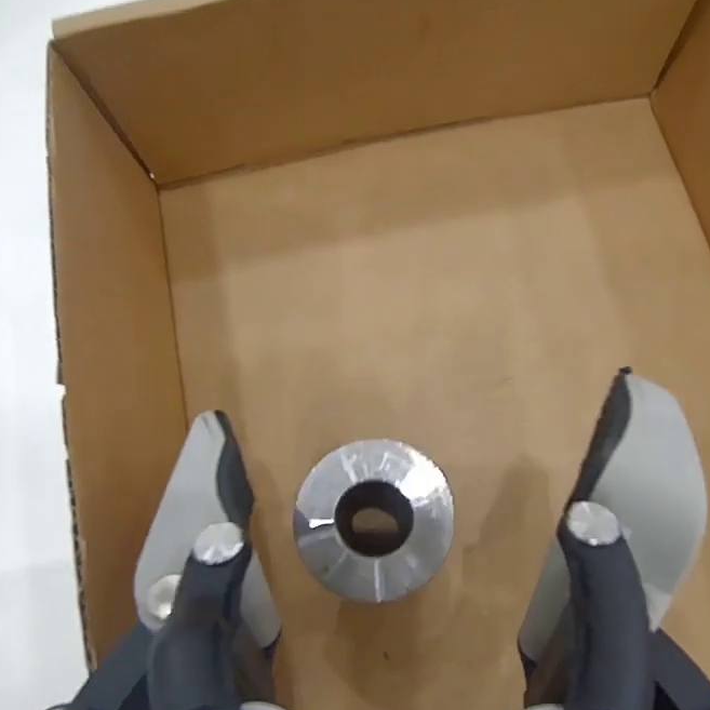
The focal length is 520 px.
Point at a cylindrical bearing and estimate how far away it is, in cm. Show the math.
Pixel: (373, 511)
Opposite edges: (373, 440), (373, 602)
Span in the image = 602 − 440 = 162 px
Actual span ≈ 3.7 cm
Distance from the camera = focal length × actual span ÷ span in the image = 520 × 3.7 ÷ 162 = 11.9 cm
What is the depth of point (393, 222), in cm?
19.2
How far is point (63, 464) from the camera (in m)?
0.177
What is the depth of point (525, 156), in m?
0.199
